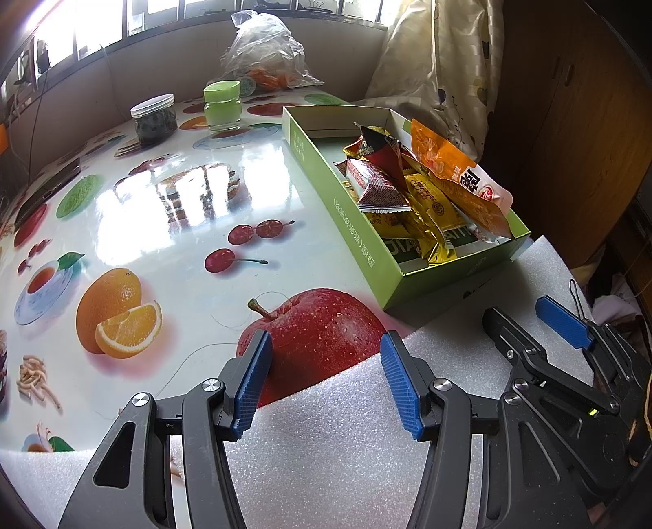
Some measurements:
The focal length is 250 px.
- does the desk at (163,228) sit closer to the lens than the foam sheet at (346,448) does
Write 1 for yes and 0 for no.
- 0
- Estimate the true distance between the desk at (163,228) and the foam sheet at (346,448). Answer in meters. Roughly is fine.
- They're about 0.19 meters apart.
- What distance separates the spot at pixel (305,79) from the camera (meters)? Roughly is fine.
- The depth is 0.38 meters.
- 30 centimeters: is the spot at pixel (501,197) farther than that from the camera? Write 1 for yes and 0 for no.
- 0
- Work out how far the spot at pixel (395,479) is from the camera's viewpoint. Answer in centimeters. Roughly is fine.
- Approximately 8 centimeters.
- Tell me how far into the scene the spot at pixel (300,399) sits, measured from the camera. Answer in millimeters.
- Approximately 105 millimeters.
